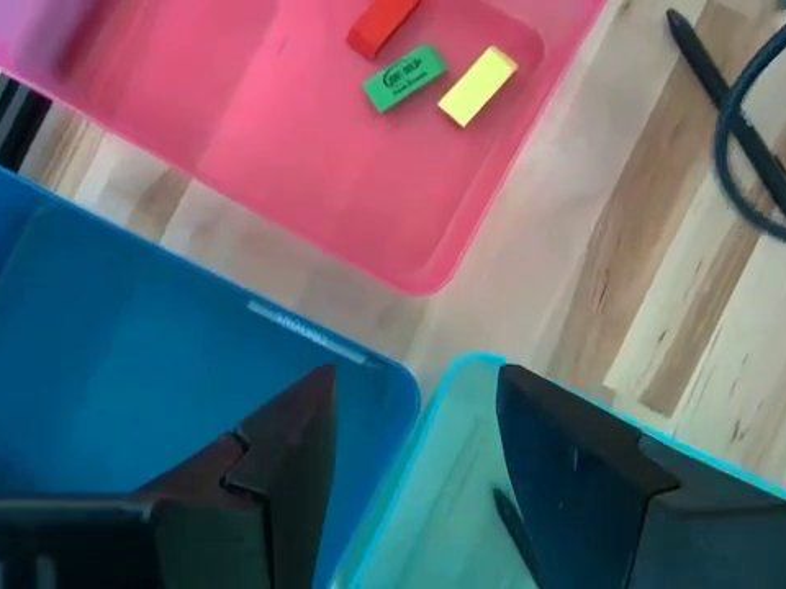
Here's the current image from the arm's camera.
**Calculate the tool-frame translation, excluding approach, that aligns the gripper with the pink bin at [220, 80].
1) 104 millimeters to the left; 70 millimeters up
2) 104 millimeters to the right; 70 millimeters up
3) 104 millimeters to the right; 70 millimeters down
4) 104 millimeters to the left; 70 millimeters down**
1

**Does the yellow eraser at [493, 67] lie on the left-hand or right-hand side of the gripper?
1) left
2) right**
2

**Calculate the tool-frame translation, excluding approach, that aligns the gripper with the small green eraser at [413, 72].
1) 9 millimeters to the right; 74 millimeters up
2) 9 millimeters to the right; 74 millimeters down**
1

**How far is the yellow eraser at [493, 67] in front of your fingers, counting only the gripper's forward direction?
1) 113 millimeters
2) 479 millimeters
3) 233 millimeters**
3

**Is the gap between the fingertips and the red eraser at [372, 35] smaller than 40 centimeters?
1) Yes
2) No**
1

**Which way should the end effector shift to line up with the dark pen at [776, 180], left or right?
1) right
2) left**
1

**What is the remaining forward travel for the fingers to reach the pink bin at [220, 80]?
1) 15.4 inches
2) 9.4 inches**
2

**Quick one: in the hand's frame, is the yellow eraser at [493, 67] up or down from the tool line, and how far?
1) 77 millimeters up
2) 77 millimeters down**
1

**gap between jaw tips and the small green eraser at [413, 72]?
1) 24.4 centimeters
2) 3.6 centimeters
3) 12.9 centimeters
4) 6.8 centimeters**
1

